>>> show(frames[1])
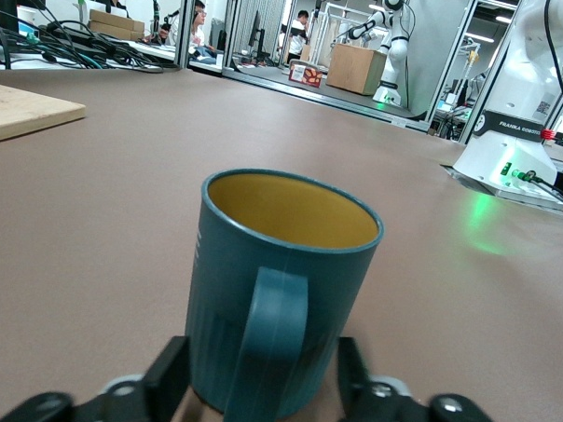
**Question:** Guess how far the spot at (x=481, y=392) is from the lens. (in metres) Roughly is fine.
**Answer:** The spot at (x=481, y=392) has a depth from the camera of 0.21 m.

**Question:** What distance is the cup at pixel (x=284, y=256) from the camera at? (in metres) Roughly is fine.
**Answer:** The camera depth at the cup at pixel (x=284, y=256) is 0.12 m.

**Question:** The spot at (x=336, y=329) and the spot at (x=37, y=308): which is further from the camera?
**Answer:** Comparing the spot at (x=37, y=308) and the spot at (x=336, y=329), the more distant object is the spot at (x=37, y=308).

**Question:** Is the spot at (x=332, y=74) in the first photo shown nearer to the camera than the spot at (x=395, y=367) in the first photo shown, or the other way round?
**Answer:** Comparing the spot at (x=395, y=367) in the first photo shown and the spot at (x=332, y=74) in the first photo shown, the smaller distance from the camera belongs to the spot at (x=395, y=367) in the first photo shown.

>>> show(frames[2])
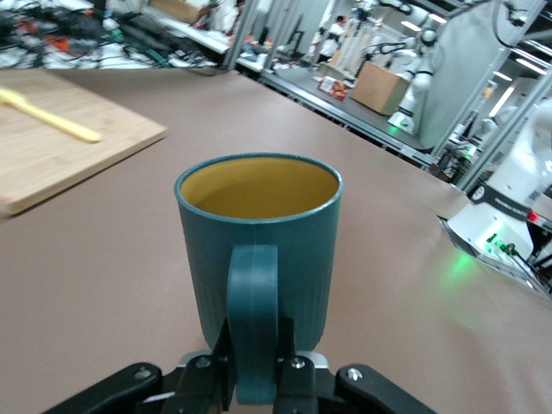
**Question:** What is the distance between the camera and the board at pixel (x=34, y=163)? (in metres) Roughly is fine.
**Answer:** The camera sees the board at pixel (x=34, y=163) at a depth of 0.36 m.

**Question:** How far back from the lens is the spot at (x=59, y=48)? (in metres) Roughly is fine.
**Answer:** The distance from the camera to the spot at (x=59, y=48) is 0.72 m.

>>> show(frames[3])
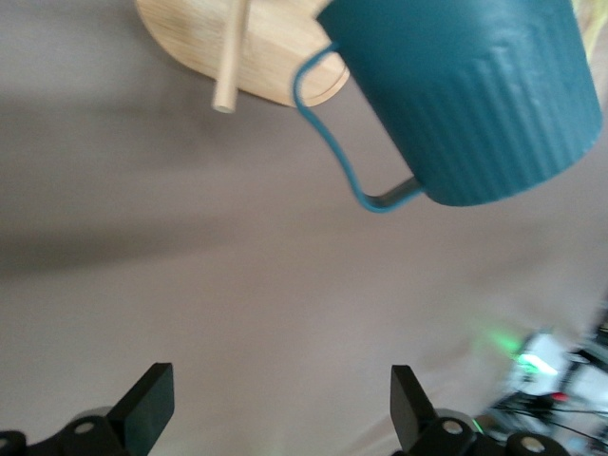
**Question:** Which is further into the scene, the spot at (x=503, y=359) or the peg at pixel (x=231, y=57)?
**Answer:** Of the spot at (x=503, y=359) and the peg at pixel (x=231, y=57), the one with the larger depth is the spot at (x=503, y=359).

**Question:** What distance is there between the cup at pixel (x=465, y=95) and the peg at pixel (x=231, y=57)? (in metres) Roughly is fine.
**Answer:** In the real scene, the cup at pixel (x=465, y=95) and the peg at pixel (x=231, y=57) are separated by 0.11 m, point to point.

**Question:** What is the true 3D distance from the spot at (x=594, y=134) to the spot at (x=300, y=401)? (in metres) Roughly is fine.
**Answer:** The 3D distance between the spot at (x=594, y=134) and the spot at (x=300, y=401) comes to 0.55 m.

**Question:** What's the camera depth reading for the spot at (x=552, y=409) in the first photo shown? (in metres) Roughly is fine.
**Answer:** The camera sees the spot at (x=552, y=409) in the first photo shown at a depth of 0.21 m.

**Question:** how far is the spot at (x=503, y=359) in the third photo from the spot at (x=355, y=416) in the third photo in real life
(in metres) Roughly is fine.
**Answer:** A straight line from the spot at (x=355, y=416) in the third photo to the spot at (x=503, y=359) in the third photo would be 0.62 m long.

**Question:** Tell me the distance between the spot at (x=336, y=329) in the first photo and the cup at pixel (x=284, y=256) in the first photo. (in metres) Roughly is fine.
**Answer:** The 3D distance between the spot at (x=336, y=329) in the first photo and the cup at pixel (x=284, y=256) in the first photo comes to 0.05 m.

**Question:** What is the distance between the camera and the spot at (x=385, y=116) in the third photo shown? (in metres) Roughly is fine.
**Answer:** The depth of the spot at (x=385, y=116) in the third photo shown is 0.16 m.

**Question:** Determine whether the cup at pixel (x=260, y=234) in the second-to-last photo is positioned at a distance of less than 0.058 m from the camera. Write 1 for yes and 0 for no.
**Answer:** 0

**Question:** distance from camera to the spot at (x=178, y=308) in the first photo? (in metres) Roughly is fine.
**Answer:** Judging by eye, the spot at (x=178, y=308) in the first photo is 0.22 m from the camera.

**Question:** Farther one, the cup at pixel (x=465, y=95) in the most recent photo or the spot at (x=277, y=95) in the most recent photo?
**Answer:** Of the cup at pixel (x=465, y=95) in the most recent photo and the spot at (x=277, y=95) in the most recent photo, the more distant from the viewpoint is the spot at (x=277, y=95) in the most recent photo.

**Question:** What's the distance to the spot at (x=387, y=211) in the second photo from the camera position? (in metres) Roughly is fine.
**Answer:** The z-distance from the camera to the spot at (x=387, y=211) in the second photo is 0.79 m.

